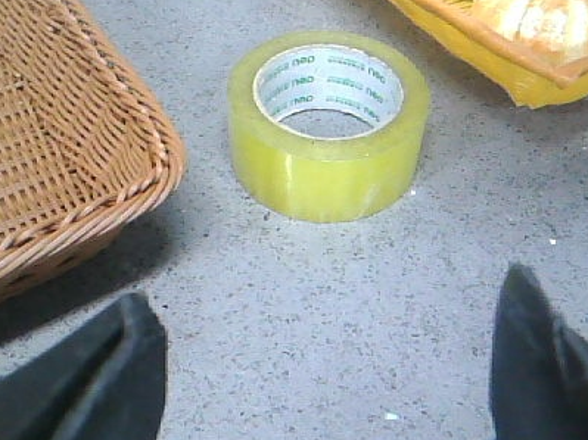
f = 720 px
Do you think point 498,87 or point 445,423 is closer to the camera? point 445,423
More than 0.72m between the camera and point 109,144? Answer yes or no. no
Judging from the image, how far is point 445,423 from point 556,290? about 0.097m
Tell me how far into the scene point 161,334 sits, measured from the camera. about 0.110m
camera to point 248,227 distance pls about 0.389m
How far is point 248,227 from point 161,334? about 0.279m
